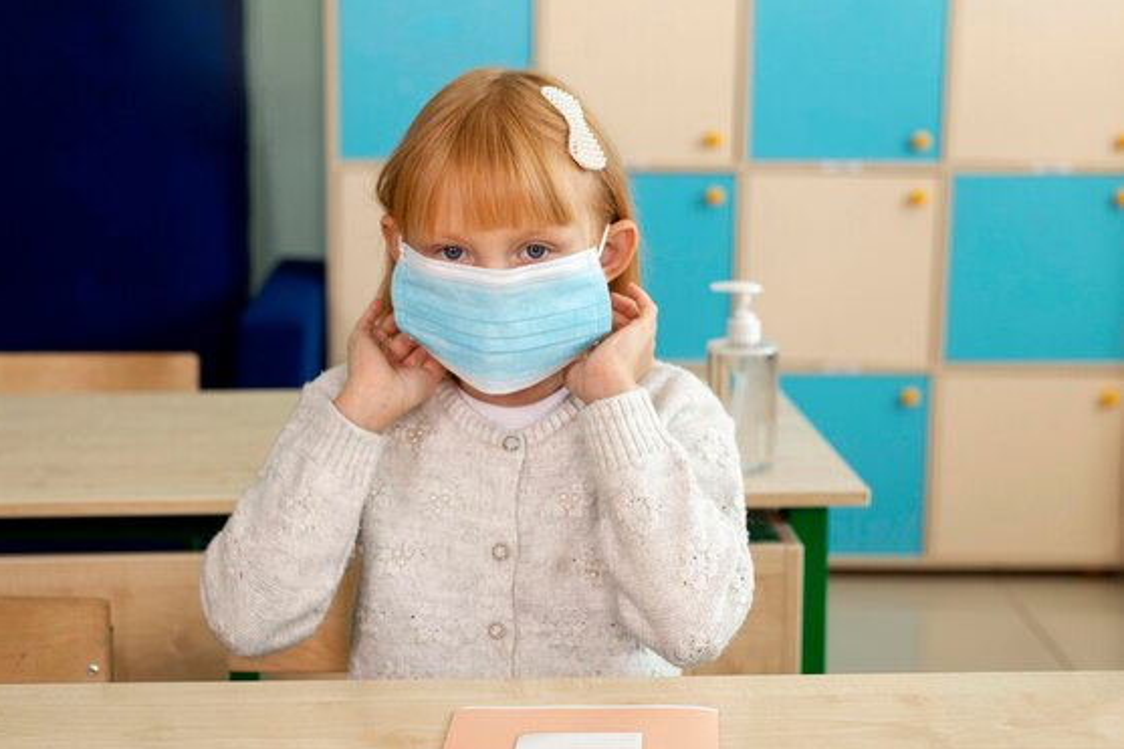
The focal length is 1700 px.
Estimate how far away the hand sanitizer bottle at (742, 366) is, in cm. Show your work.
Opposite edges: (747, 280), (747, 473)
Real size ≈ 25.6 cm
Apparent size = 473 − 280 = 193 px
Depth = focal length × real size ÷ apparent size = 1700 × 25.6 ÷ 193 = 225.5 cm
